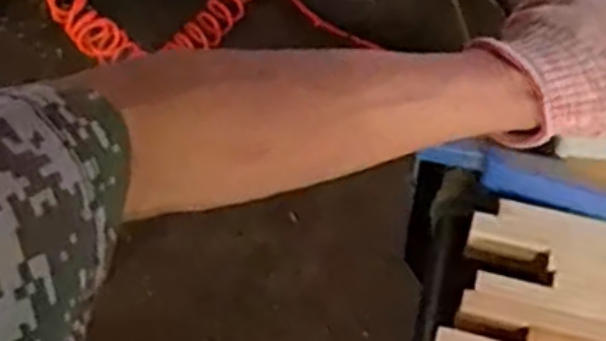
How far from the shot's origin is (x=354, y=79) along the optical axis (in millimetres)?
450

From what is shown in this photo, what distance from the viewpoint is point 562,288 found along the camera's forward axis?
60.1 centimetres

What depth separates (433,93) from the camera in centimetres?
45.3

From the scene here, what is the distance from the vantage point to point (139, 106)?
0.389 metres

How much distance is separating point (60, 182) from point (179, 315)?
140.0 cm

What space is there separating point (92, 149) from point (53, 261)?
5.3 cm

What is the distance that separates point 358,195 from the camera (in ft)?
5.720

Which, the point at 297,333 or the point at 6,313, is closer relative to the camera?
the point at 6,313

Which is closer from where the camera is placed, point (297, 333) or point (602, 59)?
point (602, 59)

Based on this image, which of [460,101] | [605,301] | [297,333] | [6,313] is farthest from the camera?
[297,333]

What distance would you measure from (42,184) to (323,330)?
4.342ft

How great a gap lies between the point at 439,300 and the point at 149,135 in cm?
33.5

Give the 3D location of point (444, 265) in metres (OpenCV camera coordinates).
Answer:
(0.110, 0.073, 0.668)

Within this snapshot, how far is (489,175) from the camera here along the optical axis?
25.51 inches

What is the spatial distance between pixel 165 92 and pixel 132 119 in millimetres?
19

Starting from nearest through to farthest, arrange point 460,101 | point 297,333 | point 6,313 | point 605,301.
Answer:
point 6,313 < point 460,101 < point 605,301 < point 297,333

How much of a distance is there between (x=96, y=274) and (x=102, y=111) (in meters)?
0.071

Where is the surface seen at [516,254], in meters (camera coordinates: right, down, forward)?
(0.158, 0.061, 0.634)

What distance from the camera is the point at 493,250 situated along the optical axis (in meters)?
0.639

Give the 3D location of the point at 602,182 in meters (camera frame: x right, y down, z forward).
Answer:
(0.223, 0.009, 0.630)

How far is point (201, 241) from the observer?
70.53 inches

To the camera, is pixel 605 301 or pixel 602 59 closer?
pixel 602 59

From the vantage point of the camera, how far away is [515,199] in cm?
64.2
